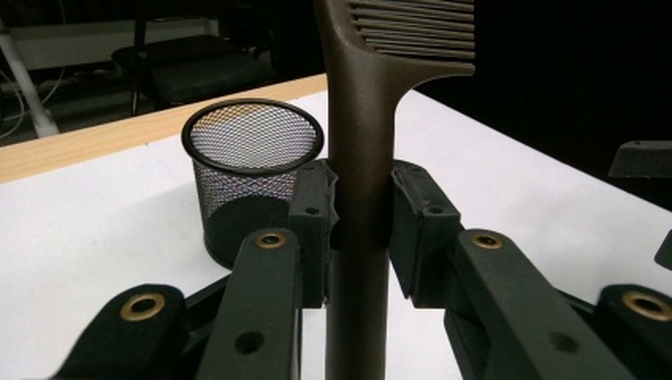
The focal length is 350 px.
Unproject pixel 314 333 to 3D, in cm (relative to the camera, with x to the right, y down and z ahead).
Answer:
(-1.4, 9.4, 22.6)

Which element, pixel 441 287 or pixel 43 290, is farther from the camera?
pixel 43 290

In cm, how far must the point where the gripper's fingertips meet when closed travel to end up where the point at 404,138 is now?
33.7

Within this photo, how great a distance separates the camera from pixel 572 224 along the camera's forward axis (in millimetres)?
347

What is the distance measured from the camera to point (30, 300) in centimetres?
21.9

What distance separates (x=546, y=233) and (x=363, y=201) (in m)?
0.316

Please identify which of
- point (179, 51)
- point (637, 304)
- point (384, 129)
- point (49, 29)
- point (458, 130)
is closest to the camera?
point (637, 304)

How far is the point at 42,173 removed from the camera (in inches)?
13.24

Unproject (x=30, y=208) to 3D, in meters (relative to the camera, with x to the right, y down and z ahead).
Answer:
(-0.246, 0.015, 0.275)

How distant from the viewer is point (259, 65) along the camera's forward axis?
1105mm

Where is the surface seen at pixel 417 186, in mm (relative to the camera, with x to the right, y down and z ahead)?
(19, -1, 81)

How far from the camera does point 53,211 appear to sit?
27.6 cm

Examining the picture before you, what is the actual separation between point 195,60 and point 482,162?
97.0 centimetres

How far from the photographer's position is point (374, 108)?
0.275ft

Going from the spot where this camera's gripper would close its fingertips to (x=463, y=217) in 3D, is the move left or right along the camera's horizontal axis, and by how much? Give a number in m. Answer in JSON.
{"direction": "right", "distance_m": 0.114}

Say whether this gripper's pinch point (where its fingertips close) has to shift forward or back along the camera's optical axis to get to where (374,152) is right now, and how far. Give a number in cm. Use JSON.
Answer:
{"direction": "back", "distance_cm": 2.7}

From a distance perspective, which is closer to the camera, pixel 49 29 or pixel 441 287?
pixel 441 287

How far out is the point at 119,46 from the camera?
54.05 inches

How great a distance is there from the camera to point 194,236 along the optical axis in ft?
0.902

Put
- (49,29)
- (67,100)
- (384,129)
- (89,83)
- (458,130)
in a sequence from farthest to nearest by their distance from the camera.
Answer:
(89,83) > (67,100) > (49,29) > (458,130) > (384,129)

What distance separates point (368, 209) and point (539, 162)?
429 mm

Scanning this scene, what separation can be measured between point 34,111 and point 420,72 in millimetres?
1707

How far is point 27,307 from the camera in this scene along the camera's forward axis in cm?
21.4

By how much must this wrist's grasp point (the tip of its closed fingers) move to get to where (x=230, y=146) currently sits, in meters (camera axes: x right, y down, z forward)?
(-0.089, -0.035, 0.146)

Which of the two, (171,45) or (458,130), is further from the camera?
(171,45)

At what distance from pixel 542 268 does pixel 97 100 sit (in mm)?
1930

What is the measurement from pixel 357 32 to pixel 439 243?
5.4 centimetres
